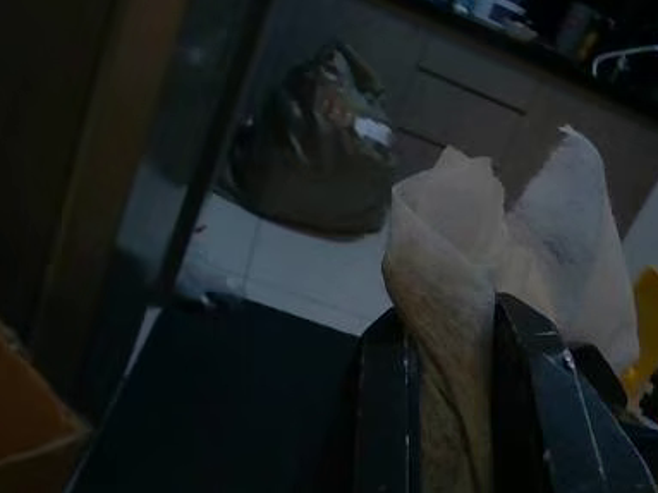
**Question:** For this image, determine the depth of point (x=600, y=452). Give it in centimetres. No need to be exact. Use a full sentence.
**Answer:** Point (x=600, y=452) has a depth from the camera of 7 centimetres.

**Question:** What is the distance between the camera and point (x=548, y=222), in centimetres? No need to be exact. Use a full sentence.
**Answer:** Point (x=548, y=222) lies at roughly 12 centimetres from the camera.

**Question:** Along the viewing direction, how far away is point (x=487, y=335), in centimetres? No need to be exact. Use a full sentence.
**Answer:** The depth of point (x=487, y=335) is 9 centimetres.

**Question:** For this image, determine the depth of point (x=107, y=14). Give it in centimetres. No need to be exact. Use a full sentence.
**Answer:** Point (x=107, y=14) has a depth from the camera of 68 centimetres.

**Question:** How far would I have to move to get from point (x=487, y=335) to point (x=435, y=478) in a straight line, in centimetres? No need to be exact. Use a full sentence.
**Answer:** As the crow flies, point (x=487, y=335) to point (x=435, y=478) is 2 centimetres.

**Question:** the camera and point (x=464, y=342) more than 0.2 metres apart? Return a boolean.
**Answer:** false

